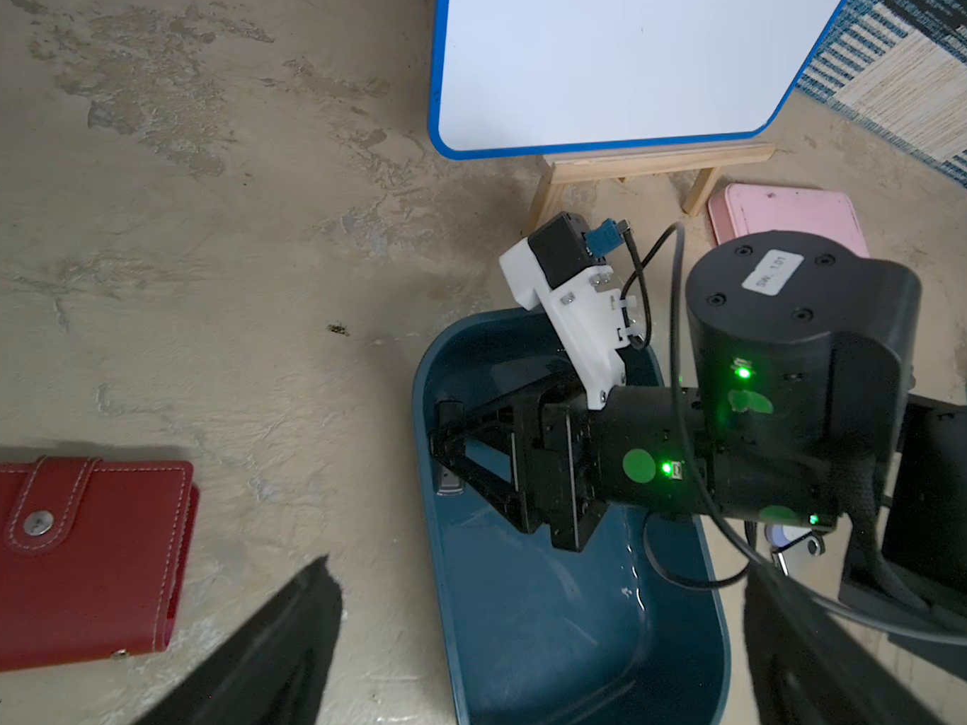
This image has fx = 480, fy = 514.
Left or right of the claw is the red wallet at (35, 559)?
left
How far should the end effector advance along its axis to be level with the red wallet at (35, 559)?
7.5 cm
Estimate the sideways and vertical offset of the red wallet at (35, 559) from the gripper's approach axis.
21.9 cm to the left; 8.9 cm down
